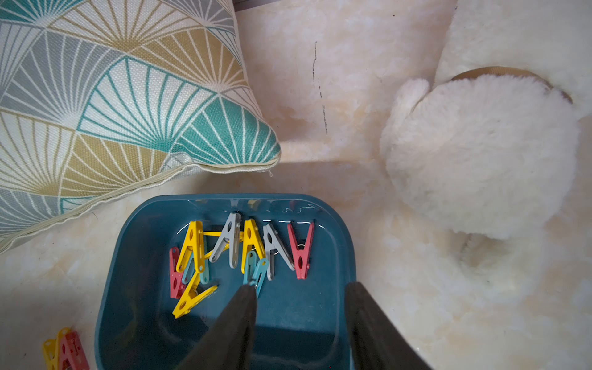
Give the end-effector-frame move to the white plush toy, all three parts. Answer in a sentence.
The move is 0.116 m right, 0.051 m up and 0.069 m forward.
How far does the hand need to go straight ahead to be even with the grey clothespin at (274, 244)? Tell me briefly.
Still 0.118 m.
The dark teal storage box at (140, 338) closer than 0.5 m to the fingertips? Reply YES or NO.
YES
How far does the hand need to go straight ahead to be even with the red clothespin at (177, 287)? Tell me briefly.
0.106 m.
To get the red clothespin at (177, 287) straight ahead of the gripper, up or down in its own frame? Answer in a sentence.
In gripper coordinates, pointing straight at the red clothespin at (177, 287) requires the gripper to move down.
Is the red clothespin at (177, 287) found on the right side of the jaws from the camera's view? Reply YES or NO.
NO
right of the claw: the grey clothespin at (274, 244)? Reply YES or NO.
NO
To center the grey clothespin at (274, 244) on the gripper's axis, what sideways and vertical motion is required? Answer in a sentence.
In the end effector's frame, pointing the fingers straight at the grey clothespin at (274, 244) calls for a shift of 0.028 m left and 0.076 m down.
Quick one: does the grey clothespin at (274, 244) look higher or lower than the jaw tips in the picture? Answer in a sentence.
In the picture, the grey clothespin at (274, 244) appears higher than the jaw tips.
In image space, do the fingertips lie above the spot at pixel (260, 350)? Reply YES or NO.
YES.
